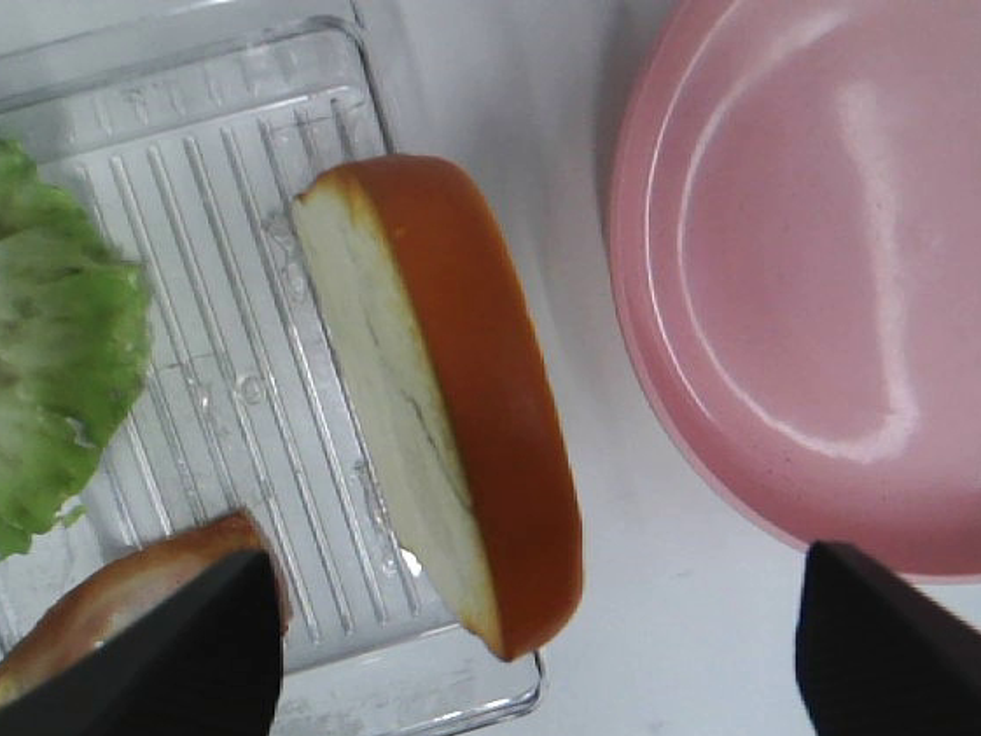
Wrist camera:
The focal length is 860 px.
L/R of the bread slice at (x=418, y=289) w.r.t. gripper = left
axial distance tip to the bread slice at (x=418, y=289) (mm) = 29
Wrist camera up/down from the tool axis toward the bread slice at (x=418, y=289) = up
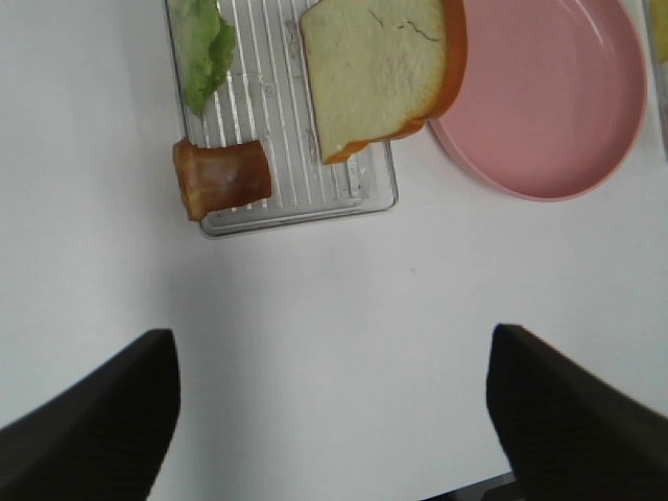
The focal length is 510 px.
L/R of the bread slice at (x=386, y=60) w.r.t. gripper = right
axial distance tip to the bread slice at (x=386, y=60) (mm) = 217
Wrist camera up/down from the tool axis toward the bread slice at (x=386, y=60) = up
